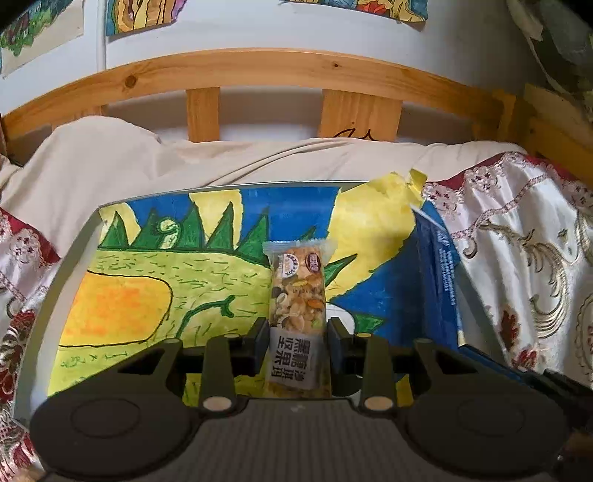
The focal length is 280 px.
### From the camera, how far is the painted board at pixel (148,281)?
8.8 inches

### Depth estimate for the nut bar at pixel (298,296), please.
7.0 inches

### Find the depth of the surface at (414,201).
9.8 inches

